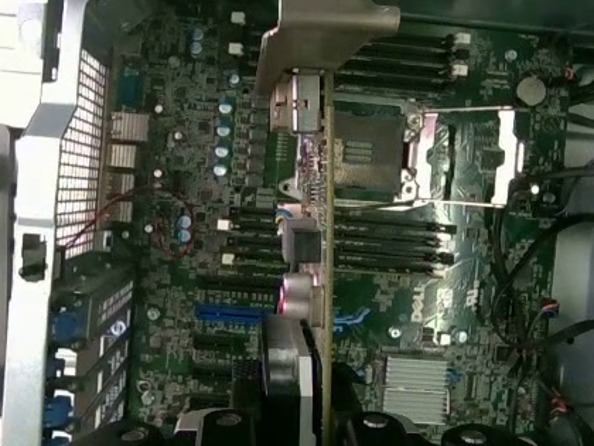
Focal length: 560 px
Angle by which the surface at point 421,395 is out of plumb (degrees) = 86
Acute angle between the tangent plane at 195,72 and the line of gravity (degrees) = 89
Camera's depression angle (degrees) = 86
